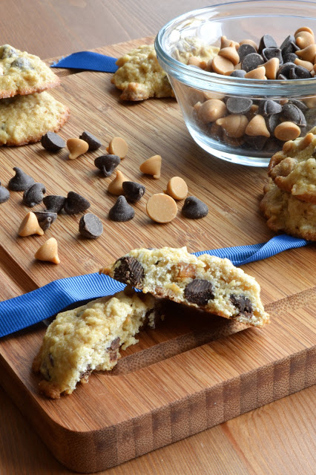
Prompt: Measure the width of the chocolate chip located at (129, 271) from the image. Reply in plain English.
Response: Somewhere near 1 centimetre.

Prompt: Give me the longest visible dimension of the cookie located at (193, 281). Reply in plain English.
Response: Roughly 6 centimetres at its longest.

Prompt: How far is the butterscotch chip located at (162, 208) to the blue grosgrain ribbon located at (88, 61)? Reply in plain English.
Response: They're about 17 centimetres apart.

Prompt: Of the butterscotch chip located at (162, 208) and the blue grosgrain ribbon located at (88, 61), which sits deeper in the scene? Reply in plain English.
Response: That's the blue grosgrain ribbon.

